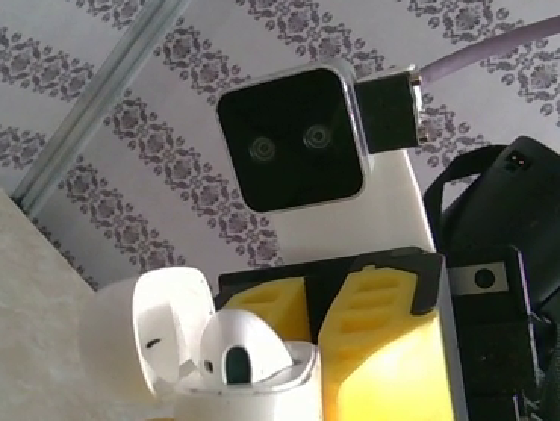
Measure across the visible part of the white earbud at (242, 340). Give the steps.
Real size ≈ 1.1 cm
Edges: (239, 311), (247, 383)
Apparent size = √((247 - 239)² + (383 - 311)²) = 72 px
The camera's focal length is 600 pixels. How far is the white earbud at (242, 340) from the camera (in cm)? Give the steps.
Depth = focal length · real size / apparent size = 600 · 1.1 / 72 = 9.2 cm
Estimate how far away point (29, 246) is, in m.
0.84
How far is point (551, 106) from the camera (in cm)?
72.2
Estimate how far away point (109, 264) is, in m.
0.94
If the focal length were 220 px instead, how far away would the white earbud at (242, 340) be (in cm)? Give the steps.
Depth = focal length · real size / apparent size = 220 · 1.1 / 72 = 3.4 cm
